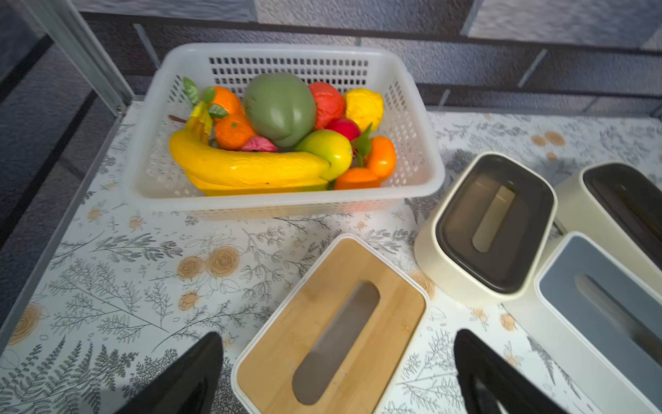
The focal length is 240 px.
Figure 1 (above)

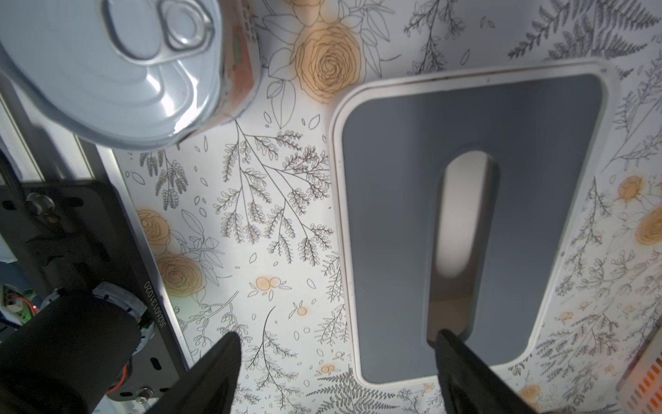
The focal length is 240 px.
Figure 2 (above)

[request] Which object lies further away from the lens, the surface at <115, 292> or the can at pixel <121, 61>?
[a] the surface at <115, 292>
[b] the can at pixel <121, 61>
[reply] [a]
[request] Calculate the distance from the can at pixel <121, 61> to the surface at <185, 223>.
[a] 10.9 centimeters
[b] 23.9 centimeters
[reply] [a]
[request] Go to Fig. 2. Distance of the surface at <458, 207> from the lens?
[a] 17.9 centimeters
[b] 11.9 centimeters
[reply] [a]
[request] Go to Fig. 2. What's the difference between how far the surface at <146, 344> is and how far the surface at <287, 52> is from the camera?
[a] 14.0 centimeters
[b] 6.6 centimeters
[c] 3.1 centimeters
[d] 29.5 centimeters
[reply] [b]
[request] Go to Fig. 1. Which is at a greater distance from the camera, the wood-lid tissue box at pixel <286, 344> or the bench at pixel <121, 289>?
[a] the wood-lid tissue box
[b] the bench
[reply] [b]
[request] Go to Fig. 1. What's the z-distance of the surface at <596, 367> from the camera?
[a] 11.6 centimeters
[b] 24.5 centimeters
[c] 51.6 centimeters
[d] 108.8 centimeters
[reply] [b]
